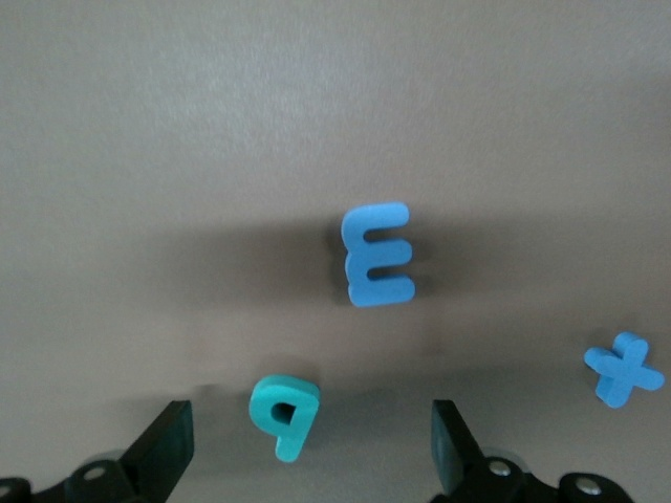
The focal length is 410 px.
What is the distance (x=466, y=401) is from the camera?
16.6 cm

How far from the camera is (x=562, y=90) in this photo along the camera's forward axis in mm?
144

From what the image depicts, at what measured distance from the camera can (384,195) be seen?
14.8 centimetres

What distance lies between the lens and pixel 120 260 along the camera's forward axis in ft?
0.485

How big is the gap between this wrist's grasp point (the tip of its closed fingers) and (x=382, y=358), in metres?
0.035

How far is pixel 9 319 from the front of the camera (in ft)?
0.492

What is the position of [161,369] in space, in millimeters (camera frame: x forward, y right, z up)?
(157, -69, -44)

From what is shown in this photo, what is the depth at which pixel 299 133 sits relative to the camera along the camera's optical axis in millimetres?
142

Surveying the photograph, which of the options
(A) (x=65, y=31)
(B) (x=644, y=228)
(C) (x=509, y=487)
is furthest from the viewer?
(B) (x=644, y=228)

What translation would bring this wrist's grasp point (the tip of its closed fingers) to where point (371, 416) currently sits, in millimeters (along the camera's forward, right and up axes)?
(1, 24, -3)

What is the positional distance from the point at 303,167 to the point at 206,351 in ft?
0.261

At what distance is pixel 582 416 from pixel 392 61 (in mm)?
162

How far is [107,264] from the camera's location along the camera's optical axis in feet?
0.486

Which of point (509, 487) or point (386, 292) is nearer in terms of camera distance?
point (509, 487)

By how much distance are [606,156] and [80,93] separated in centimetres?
18.8

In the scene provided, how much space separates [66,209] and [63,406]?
0.254 ft

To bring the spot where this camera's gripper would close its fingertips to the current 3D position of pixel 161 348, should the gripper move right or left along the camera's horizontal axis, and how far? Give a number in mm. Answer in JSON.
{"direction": "left", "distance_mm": 57}

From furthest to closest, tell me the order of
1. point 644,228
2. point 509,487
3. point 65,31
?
1. point 644,228
2. point 65,31
3. point 509,487

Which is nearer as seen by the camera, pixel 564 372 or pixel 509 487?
pixel 509 487

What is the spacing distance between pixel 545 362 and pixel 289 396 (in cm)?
10.4

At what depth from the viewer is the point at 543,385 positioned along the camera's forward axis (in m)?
0.166

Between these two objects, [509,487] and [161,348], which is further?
[161,348]

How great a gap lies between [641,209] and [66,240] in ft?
0.703

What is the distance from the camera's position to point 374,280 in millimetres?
151

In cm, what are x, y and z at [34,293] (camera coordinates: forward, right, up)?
(14.9, -11.3, -1.4)

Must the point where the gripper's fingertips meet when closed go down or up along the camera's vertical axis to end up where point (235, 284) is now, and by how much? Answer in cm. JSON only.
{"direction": "up", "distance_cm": 5.2}

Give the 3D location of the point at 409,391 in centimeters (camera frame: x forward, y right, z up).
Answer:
(16.4, 2.9, -5.5)
